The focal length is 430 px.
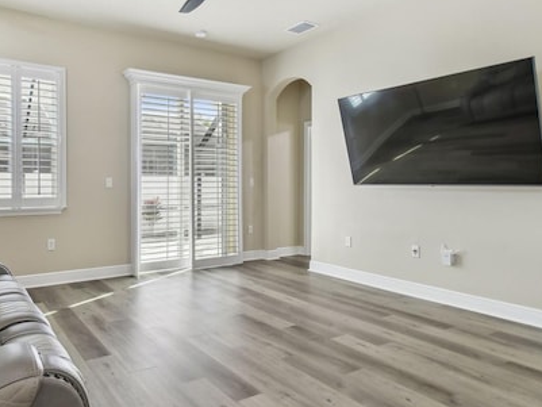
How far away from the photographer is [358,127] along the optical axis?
15.3 ft

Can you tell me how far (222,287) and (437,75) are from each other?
10.1 ft

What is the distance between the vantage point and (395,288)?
4.73m

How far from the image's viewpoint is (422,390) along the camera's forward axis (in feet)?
8.22

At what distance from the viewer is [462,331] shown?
3505 millimetres

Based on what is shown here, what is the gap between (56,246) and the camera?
4.75 meters

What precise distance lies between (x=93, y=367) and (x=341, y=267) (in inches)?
131

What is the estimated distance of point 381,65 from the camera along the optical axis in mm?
4780

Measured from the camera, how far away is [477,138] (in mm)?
3751

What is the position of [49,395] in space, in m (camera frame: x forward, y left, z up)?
(1.17, 0.62, -0.54)

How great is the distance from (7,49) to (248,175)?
345 centimetres

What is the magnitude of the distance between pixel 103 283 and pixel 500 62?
179 inches

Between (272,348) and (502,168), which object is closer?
(272,348)

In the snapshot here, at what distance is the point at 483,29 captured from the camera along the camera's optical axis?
397cm

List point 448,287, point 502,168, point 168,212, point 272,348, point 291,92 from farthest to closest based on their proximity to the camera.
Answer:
1. point 291,92
2. point 168,212
3. point 448,287
4. point 502,168
5. point 272,348

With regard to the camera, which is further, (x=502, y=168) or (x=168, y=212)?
(x=168, y=212)

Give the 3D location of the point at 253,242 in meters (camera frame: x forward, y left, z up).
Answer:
(6.55, 0.28, -0.59)

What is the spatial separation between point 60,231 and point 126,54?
231 centimetres

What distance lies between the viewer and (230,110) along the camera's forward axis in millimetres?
6048

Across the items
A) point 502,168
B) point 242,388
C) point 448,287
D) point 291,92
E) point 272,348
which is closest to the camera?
point 242,388

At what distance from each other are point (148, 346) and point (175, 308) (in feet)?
3.01

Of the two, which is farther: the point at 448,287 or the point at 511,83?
the point at 448,287

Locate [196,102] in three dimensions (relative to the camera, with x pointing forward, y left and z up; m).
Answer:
(5.71, 1.01, 1.37)
